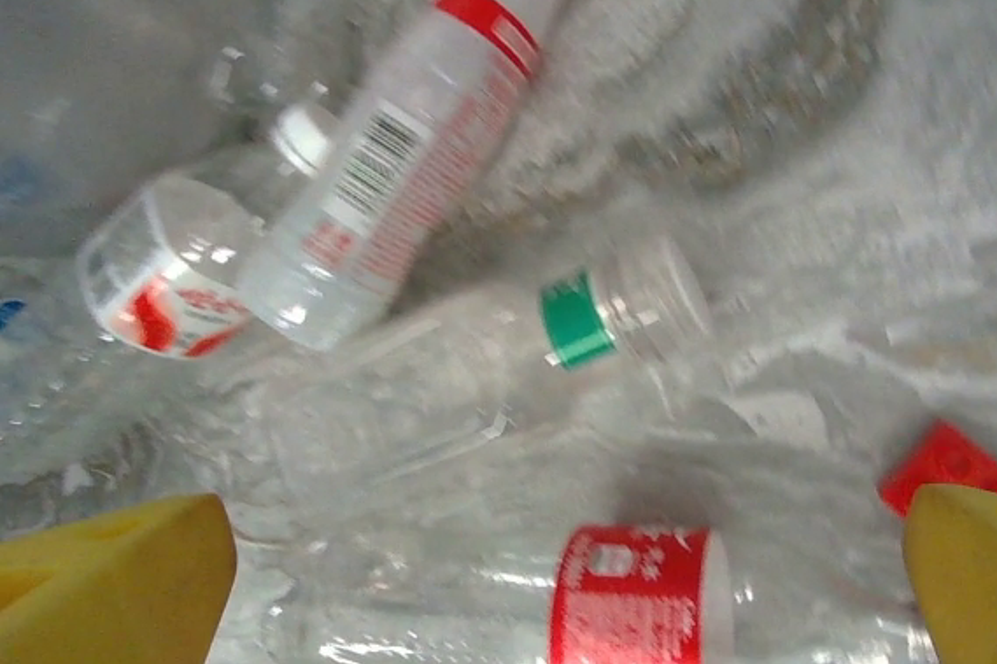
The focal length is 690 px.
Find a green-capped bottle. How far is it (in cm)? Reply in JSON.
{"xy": [586, 321], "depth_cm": 21.8}
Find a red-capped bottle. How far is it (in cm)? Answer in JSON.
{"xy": [438, 109], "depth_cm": 24.4}
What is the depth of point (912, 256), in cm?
23.1
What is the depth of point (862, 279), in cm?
23.6
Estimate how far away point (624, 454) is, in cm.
25.9
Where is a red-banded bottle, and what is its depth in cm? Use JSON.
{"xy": [631, 612], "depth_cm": 19.4}
